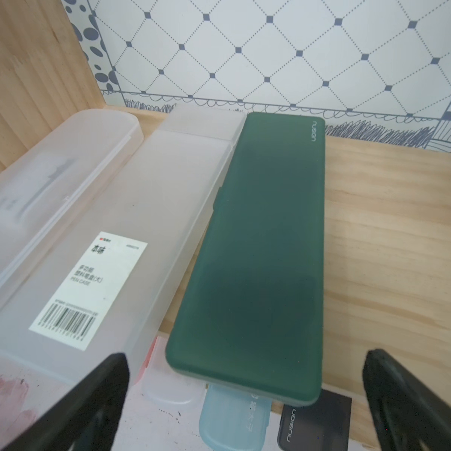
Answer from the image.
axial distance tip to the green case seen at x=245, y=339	1.8 centimeters.
